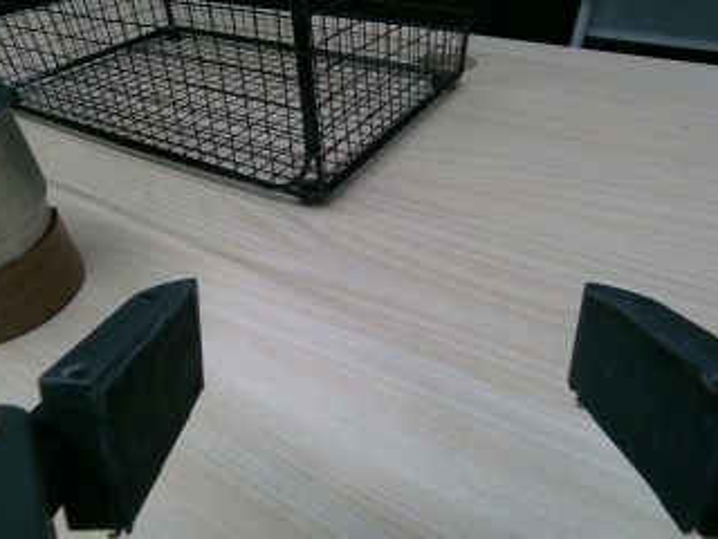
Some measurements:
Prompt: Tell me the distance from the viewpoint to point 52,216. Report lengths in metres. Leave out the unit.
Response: 0.202

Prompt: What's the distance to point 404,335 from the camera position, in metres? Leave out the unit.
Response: 0.194

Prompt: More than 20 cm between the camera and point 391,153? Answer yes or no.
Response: Yes

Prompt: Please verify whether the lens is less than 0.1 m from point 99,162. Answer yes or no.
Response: No

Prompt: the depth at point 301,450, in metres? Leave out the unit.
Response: 0.157

